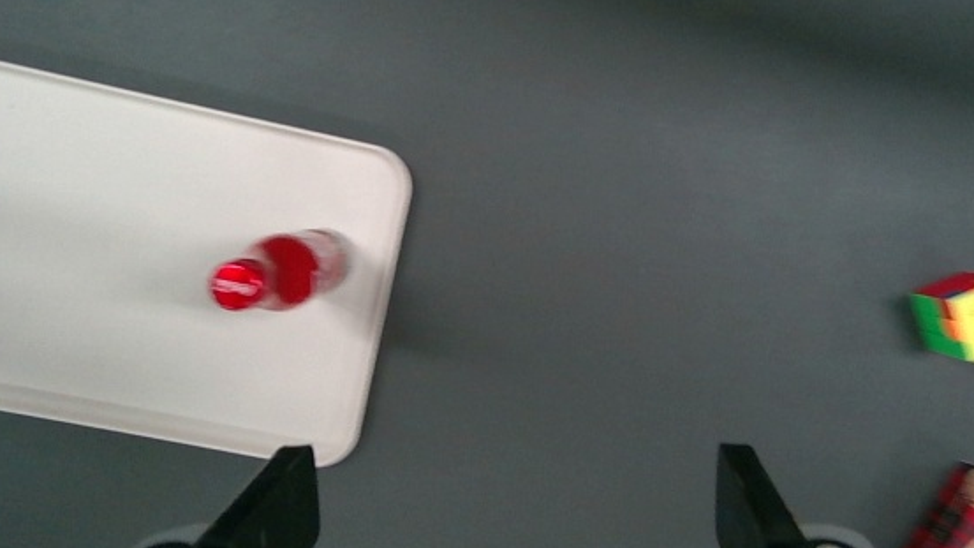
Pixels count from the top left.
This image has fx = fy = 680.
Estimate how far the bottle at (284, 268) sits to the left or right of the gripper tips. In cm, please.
15.6 cm left.
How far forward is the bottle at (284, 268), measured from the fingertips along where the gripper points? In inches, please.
10.3 in.
